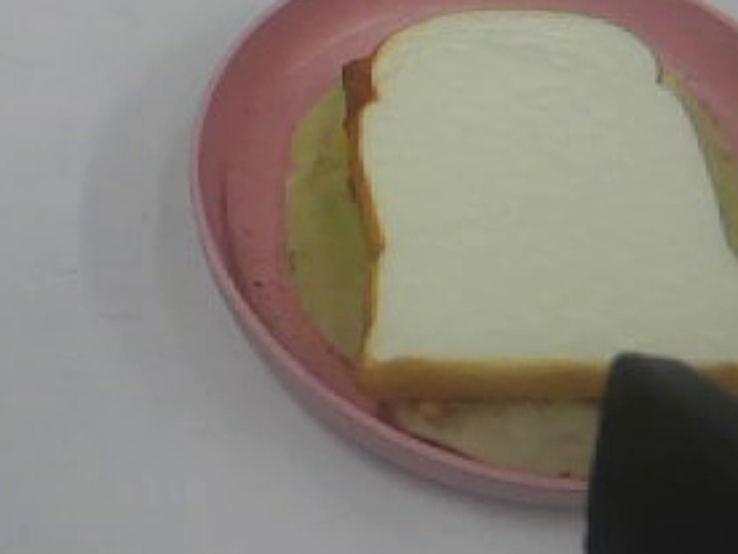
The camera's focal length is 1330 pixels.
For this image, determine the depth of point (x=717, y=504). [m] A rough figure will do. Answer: ~0.10 metres
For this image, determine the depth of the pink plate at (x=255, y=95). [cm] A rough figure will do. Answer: ~45 centimetres
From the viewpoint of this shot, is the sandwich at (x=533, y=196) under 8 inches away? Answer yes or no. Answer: no
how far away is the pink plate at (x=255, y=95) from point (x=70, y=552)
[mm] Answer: ~163 millimetres
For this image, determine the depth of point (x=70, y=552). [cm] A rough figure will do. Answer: ~37 centimetres
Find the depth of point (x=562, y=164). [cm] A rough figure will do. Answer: ~40 centimetres
